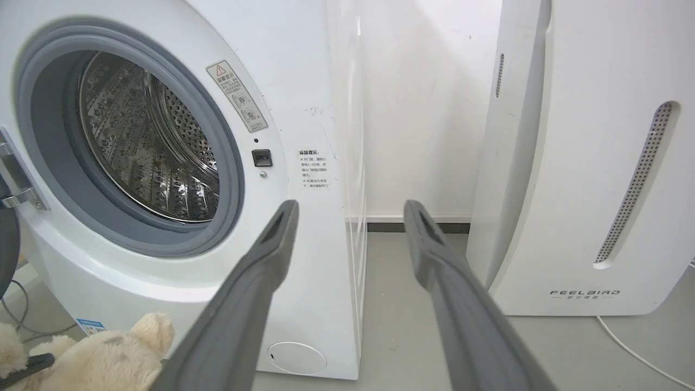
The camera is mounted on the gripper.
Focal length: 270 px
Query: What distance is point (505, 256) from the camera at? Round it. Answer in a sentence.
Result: The depth is 0.55 metres.
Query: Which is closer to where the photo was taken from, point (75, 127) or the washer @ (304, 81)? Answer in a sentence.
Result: The washer @ (304, 81) is the nearer one.
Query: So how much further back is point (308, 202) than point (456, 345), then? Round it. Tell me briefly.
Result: Around 0.26 metres deeper.
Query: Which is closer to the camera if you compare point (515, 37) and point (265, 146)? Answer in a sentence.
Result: It's point (265, 146).
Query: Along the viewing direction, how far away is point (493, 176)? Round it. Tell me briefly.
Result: Roughly 0.57 metres from the viewpoint.
